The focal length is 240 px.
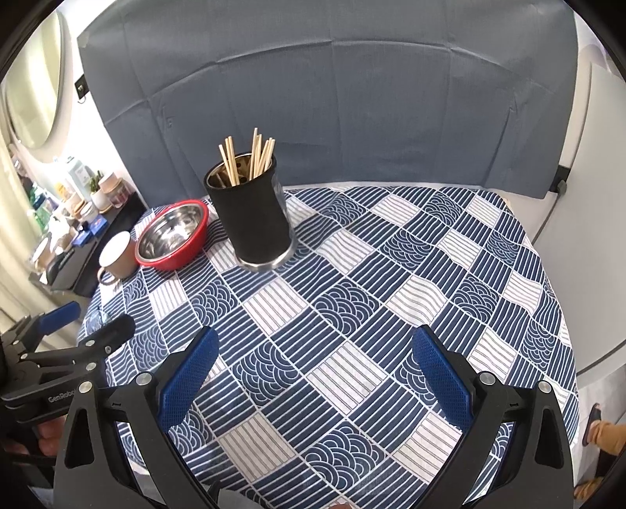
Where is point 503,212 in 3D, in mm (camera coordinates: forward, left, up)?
(410, -432, 108)

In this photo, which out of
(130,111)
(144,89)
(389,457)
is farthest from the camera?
(130,111)

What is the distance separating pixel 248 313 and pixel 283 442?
0.19 metres

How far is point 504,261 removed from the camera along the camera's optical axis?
0.34m

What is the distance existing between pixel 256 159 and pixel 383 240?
0.25m

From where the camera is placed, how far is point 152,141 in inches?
17.15

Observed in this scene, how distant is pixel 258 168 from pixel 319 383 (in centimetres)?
31.0

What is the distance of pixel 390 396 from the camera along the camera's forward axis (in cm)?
24.9

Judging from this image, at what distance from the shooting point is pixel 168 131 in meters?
0.42

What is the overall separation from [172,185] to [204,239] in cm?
25.3

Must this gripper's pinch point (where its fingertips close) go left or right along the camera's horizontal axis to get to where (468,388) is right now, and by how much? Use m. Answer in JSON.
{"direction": "right", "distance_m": 0.053}

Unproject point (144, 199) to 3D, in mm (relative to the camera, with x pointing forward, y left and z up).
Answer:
(583, 508, 184)

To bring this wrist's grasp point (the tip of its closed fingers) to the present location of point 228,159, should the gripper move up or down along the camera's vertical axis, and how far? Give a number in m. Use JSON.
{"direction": "up", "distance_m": 0.196}

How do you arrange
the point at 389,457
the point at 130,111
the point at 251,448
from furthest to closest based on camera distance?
the point at 130,111
the point at 251,448
the point at 389,457

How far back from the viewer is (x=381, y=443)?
0.698 ft

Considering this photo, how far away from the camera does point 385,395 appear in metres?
0.25

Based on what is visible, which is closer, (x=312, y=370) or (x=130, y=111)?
(x=312, y=370)

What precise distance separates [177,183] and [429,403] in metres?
0.69

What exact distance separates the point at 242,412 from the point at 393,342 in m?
0.22

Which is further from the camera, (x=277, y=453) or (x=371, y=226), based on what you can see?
(x=371, y=226)

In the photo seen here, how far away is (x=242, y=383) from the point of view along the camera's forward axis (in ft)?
0.92

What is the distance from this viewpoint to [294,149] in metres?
0.46

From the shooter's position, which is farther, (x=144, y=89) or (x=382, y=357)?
(x=144, y=89)

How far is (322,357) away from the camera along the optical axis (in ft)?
0.97

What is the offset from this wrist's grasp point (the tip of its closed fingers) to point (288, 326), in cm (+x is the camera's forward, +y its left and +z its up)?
(20.0, 3.4, -5.6)

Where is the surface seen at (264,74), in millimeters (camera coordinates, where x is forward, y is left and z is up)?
(330, 85, 333)

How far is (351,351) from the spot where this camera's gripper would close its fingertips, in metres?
0.19
